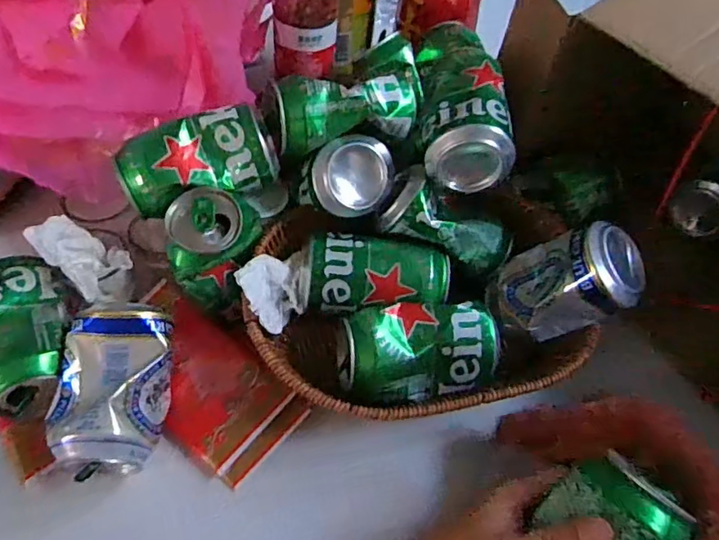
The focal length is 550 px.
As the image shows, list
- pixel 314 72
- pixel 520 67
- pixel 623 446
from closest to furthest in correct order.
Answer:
pixel 623 446 → pixel 520 67 → pixel 314 72

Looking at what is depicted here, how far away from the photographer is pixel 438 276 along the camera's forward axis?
42.0cm

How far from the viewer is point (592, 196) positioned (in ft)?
1.642

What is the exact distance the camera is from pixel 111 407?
34.5 centimetres

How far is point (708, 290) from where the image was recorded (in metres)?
0.478

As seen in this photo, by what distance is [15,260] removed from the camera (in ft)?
1.325

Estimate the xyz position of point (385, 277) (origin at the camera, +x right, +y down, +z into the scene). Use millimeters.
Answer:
(19, 6, 411)

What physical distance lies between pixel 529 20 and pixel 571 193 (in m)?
0.152

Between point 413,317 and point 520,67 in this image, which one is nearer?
point 413,317

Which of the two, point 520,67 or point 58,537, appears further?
point 520,67

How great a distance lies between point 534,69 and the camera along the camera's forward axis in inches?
18.84

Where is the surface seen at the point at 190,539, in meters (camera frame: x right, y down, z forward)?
(-0.112, 0.179, 0.359)

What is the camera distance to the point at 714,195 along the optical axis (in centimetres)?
51.0

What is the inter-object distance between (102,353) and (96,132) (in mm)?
170

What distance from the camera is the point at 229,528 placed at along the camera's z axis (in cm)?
36.3

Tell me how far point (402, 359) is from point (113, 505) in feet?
0.734

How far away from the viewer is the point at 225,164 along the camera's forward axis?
0.409 m

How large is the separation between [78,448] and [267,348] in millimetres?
134

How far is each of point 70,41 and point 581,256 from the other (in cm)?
44.5

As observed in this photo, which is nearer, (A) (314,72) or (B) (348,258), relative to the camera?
(B) (348,258)

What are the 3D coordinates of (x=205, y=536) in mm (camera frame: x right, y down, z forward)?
(-102, 177, 360)

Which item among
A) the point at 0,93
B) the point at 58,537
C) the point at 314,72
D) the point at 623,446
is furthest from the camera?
the point at 314,72

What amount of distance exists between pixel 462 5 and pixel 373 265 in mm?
315
